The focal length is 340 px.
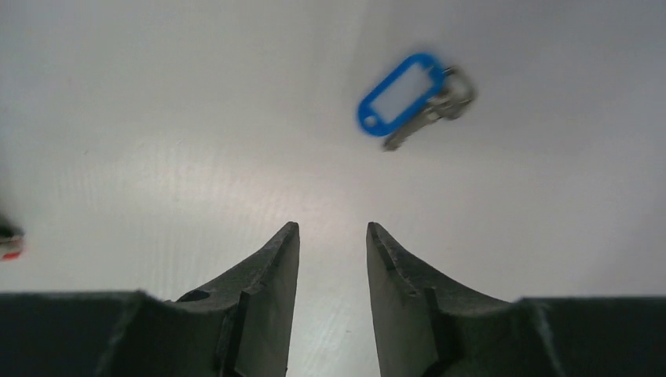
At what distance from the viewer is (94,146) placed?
194 millimetres

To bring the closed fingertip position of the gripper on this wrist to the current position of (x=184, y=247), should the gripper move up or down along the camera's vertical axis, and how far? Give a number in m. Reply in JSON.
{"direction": "down", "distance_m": 0.022}

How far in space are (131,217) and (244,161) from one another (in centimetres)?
8.7

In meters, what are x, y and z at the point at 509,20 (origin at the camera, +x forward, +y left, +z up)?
(0.155, -0.080, 0.078)

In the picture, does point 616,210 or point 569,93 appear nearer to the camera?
point 569,93

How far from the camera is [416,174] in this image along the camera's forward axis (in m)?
0.191

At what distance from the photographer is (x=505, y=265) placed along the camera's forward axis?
0.703 ft

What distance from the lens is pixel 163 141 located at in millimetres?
190

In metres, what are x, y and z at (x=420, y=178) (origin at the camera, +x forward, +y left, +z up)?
(0.192, -0.048, 0.006)

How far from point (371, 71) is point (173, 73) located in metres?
0.102

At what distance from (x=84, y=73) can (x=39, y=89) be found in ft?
0.095

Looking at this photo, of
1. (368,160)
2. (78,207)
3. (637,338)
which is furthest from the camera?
(78,207)

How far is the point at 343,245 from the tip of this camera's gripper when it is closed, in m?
0.068

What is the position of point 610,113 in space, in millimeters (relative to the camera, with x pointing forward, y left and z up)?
(170, -140, 38)

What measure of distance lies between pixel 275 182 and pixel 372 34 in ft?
0.312

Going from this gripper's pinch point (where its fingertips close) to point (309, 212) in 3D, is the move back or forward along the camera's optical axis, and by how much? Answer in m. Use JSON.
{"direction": "forward", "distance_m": 0.056}

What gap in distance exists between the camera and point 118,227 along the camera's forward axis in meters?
0.218

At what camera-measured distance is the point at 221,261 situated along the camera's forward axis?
225 millimetres

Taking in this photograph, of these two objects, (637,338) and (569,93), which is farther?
(569,93)

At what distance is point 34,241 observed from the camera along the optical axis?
22.6 centimetres

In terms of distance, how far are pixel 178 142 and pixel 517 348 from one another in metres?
0.194

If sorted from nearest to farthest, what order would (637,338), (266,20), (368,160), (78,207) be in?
(637,338)
(266,20)
(368,160)
(78,207)

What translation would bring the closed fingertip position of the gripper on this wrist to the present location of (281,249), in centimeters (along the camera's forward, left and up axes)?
(-4.4, 1.5, -0.2)

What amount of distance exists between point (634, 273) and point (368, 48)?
0.712 ft

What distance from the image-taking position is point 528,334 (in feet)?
0.106

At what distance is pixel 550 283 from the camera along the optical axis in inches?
8.59

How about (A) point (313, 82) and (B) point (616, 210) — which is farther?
(B) point (616, 210)
